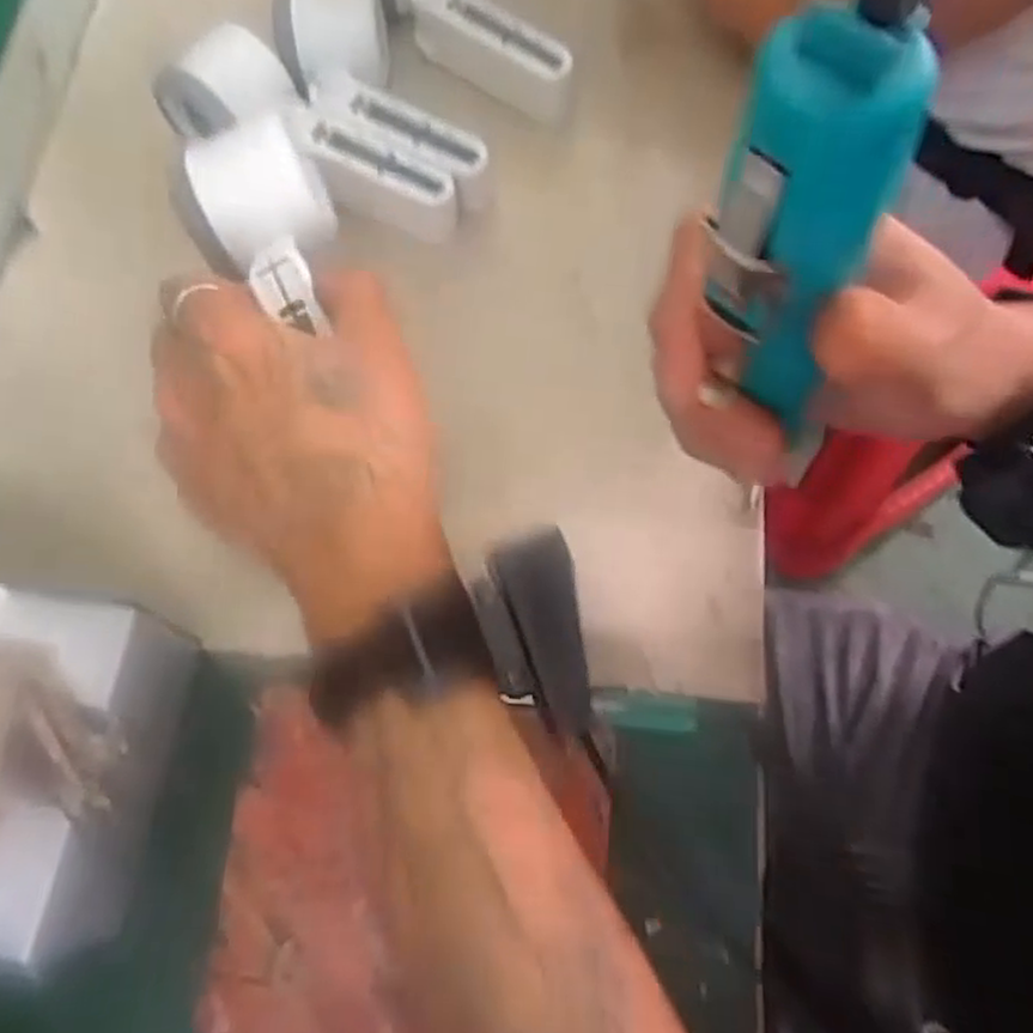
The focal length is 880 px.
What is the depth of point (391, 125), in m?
0.457
